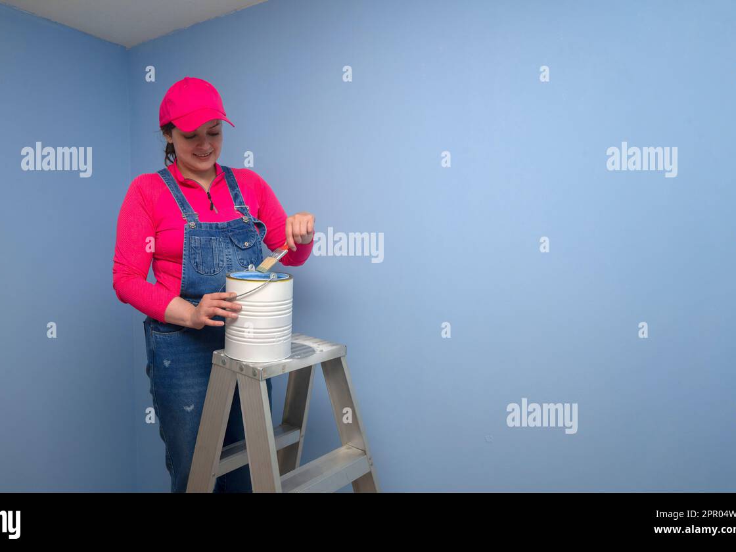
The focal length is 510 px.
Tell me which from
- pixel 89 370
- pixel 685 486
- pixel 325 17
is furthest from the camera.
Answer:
pixel 89 370

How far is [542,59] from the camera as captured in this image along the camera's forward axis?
1.49 metres

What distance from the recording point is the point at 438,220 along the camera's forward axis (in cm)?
164

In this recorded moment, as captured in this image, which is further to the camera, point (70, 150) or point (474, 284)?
point (70, 150)

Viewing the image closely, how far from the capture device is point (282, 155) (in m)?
1.87

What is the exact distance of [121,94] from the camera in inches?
86.5

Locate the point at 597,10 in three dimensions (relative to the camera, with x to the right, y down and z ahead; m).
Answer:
(0.63, -0.73, 1.44)

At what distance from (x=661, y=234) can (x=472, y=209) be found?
0.52 metres

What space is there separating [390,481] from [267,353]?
2.70 ft

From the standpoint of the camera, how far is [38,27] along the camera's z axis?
6.14 ft

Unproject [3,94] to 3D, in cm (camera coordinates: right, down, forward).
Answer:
(-128, -64, 176)

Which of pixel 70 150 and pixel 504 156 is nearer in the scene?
pixel 504 156

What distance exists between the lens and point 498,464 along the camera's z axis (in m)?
1.63

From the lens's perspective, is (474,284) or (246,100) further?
(246,100)

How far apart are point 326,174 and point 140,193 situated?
0.67 metres

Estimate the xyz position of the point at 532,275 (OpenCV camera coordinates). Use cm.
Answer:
(49, 0, 155)

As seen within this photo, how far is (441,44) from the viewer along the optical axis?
5.24 ft

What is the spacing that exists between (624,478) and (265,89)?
1.73 m

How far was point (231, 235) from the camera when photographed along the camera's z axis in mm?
1368

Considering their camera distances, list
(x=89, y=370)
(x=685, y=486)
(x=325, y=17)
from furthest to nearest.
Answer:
(x=89, y=370) > (x=325, y=17) > (x=685, y=486)

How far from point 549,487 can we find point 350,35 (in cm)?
157

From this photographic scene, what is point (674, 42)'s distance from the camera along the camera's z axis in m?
1.39

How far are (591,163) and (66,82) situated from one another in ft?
6.33
